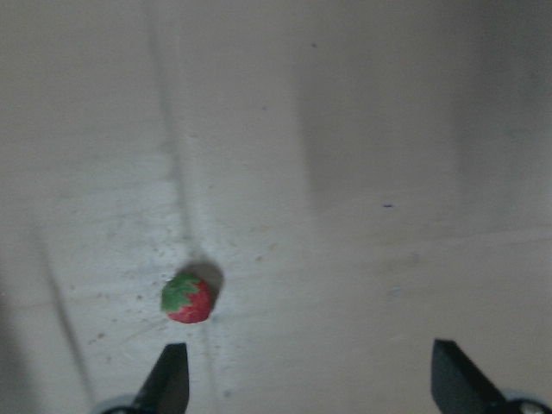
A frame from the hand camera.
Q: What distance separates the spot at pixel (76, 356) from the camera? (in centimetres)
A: 28.5 centimetres
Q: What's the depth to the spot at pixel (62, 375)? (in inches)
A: 11.3 inches
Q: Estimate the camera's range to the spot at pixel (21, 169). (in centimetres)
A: 25.9 centimetres
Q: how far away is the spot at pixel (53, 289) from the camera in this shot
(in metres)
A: 0.275 metres
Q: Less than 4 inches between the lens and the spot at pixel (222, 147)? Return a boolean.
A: False
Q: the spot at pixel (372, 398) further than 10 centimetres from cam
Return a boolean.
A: True
